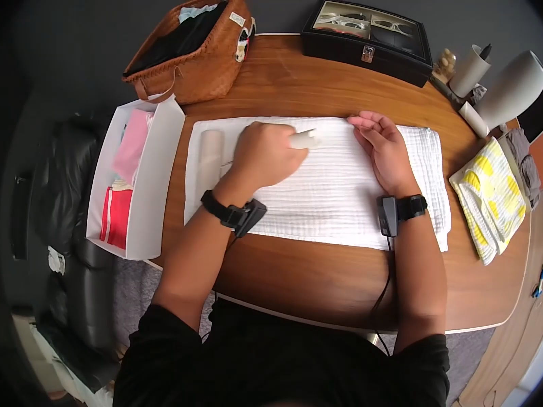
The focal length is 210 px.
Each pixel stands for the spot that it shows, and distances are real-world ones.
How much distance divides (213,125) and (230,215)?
0.238 metres

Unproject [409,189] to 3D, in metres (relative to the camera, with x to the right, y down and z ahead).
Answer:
(0.225, -0.022, 0.285)

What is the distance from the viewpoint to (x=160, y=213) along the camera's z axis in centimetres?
43.8

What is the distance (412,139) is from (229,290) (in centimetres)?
48.9

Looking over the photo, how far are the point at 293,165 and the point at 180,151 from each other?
320mm

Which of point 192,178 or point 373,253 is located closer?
point 373,253

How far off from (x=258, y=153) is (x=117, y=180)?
1.341 ft

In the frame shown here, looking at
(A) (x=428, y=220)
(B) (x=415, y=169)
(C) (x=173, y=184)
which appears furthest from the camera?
(C) (x=173, y=184)

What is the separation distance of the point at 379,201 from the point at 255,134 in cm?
21.8

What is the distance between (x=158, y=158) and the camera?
414 mm

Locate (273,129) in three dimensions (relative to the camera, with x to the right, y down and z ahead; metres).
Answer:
(0.002, -0.103, 0.279)

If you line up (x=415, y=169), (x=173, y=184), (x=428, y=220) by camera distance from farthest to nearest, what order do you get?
(x=173, y=184)
(x=415, y=169)
(x=428, y=220)

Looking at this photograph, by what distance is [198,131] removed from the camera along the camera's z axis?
17.07 inches

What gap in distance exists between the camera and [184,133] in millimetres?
481

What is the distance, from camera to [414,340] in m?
0.222

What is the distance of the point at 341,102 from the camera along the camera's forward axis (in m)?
0.401

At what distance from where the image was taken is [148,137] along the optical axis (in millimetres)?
375

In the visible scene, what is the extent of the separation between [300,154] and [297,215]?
0.388 ft

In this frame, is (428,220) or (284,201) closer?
(428,220)

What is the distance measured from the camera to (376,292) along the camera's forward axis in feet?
1.115

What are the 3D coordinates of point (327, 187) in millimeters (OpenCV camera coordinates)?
(103, -30, 375)

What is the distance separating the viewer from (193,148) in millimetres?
426

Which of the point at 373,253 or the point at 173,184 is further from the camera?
the point at 173,184
